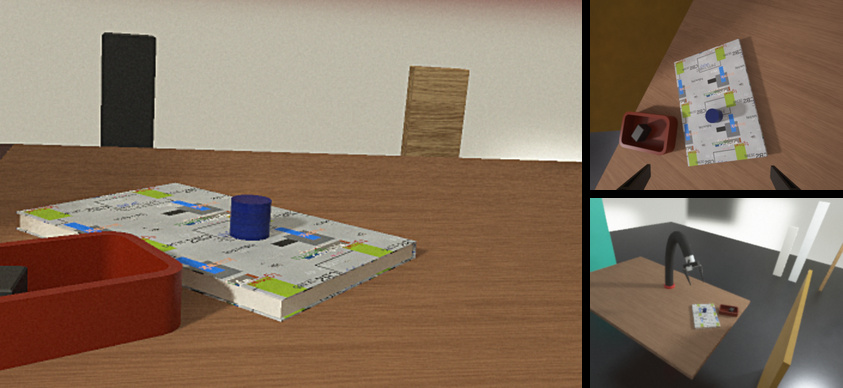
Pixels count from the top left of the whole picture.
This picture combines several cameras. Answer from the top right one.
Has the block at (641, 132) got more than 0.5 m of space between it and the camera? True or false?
false
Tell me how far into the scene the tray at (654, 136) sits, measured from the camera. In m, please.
0.390
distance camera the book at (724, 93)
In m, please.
0.332
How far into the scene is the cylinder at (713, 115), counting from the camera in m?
0.305
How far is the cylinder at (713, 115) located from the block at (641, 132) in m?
0.190
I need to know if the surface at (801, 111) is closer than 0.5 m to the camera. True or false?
true
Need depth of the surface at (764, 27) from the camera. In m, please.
0.337
